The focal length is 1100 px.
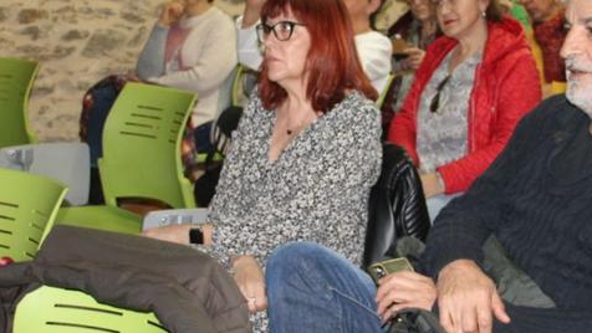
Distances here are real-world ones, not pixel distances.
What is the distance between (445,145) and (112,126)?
47.8 inches

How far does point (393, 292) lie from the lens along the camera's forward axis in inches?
79.3

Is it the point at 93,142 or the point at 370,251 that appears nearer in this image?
the point at 370,251

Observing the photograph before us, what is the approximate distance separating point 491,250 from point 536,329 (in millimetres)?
307

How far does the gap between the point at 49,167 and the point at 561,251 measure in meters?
2.32

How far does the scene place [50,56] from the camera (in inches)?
242

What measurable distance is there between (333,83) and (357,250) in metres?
0.43

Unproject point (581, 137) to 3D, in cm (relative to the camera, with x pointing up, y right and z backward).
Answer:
(6, 56, -214)

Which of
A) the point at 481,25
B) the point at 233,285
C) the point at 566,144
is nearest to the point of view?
the point at 233,285

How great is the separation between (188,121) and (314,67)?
5.32 ft

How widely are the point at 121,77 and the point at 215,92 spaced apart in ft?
1.51

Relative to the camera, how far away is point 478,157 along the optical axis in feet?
11.6

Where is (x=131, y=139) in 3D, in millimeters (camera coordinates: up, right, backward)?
(97, -596, -4015)

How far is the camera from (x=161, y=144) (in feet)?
13.1

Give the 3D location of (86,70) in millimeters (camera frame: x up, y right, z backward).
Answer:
(546, -1185, -6293)

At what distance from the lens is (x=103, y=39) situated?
6305 mm

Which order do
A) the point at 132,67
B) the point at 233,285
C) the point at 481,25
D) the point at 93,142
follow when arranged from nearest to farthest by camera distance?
the point at 233,285 → the point at 481,25 → the point at 93,142 → the point at 132,67

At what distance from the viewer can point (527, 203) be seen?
2.16m

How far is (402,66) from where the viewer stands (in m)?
5.32

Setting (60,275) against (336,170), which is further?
(336,170)

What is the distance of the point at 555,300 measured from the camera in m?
2.00

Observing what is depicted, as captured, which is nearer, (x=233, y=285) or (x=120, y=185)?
(x=233, y=285)

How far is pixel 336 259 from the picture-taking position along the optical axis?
2.06 meters
